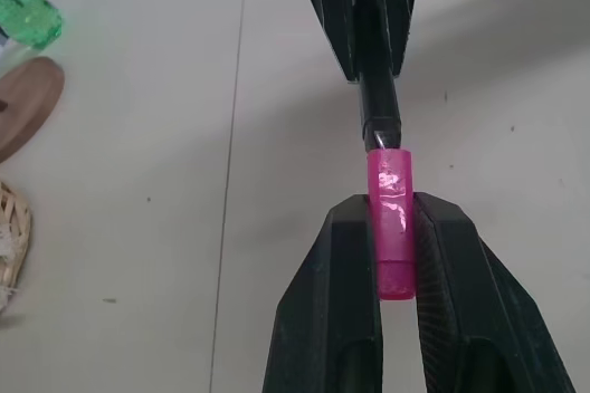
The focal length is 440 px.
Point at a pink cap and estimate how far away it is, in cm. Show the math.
Location: (388, 164)
Endpoints: (388, 150), (397, 299)
Span in the image = √((397 − 388)² + (299 − 150)²) = 149 px
Physical span ≈ 3.3 cm
Distance = focal length × physical span ÷ span in the image = 440 × 3.3 ÷ 149 = 9.7 cm
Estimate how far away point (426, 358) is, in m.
0.075
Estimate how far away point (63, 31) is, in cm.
60.3
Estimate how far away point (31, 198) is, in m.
0.426
